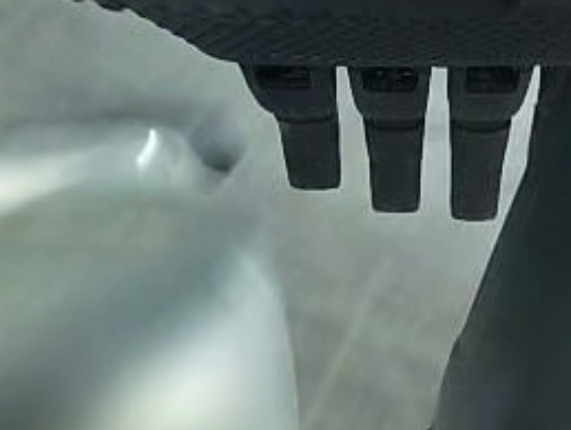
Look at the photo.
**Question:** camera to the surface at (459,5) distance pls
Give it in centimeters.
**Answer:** 6.7

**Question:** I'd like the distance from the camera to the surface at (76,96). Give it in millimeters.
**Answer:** 623

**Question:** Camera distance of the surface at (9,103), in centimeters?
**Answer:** 61.4

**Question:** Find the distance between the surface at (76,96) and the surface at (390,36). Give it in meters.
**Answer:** 0.578

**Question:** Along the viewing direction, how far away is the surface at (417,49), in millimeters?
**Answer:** 84

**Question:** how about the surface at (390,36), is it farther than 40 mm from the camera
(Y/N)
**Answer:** Y

